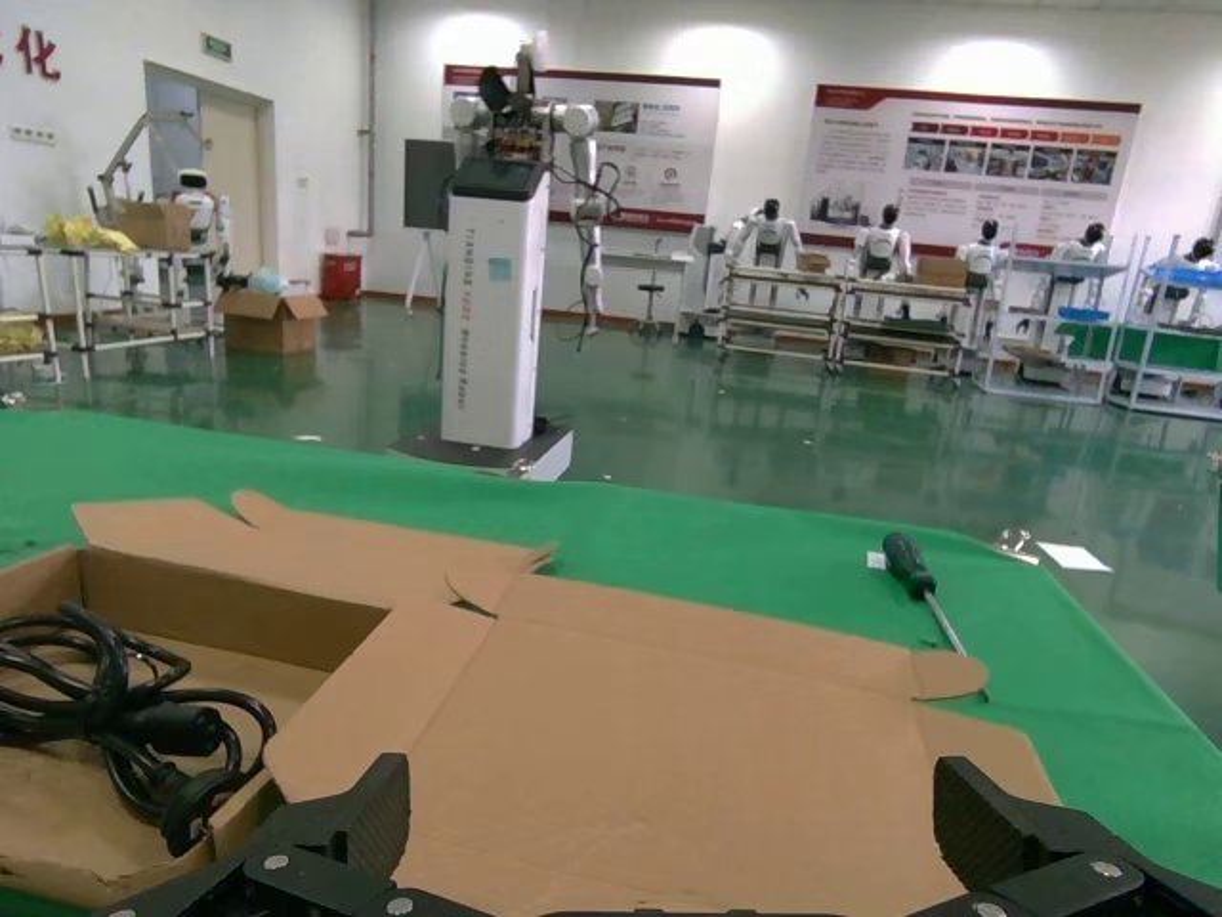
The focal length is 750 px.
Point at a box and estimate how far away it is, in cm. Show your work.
Position in the image: (264, 323)
Endpoints: (227, 320), (316, 325)
Apparent span = √((316 − 227)² + (325 − 320)²) = 89 px
Actual span ≈ 58.4 cm
Distance from the camera = focal length × actual span ÷ apparent span = 750 × 58.4 ÷ 89 = 492.1 cm
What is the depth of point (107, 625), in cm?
39.9
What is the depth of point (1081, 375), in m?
5.696
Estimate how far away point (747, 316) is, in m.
6.119
